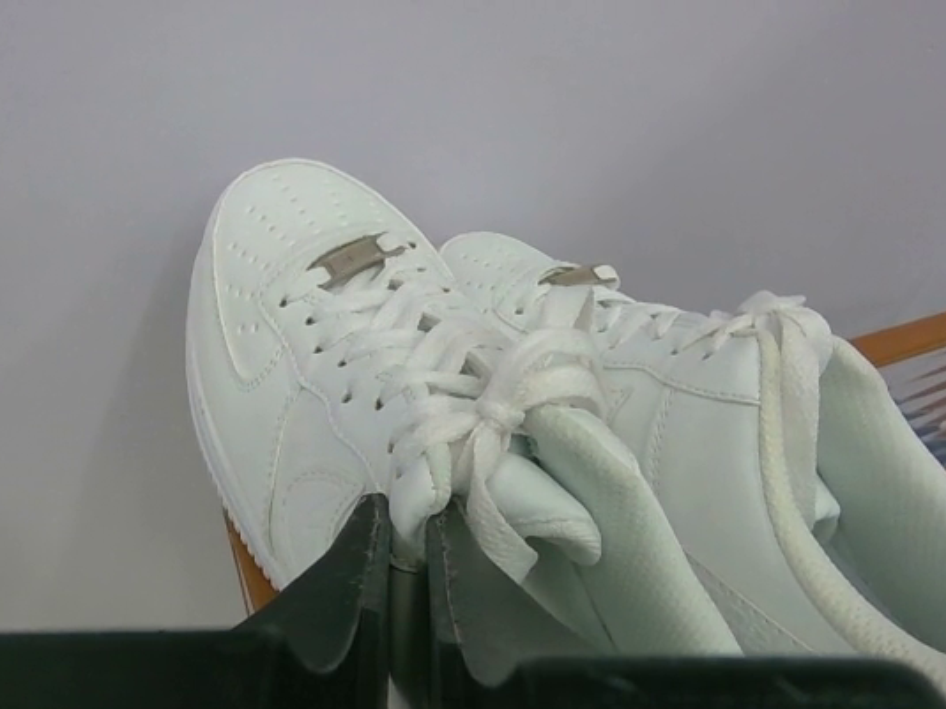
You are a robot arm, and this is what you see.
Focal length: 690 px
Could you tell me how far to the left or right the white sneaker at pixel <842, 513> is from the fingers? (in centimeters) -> right by 12.4 cm
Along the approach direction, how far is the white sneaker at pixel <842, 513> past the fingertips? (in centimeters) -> approx. 2.6 cm
